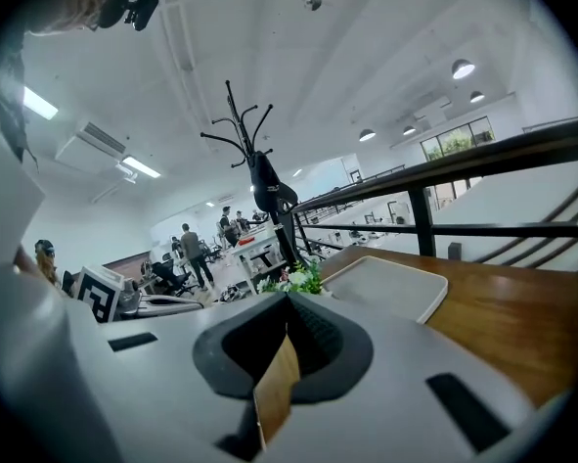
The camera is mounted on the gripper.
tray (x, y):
(390, 286)
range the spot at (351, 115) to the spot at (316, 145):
1.61 meters
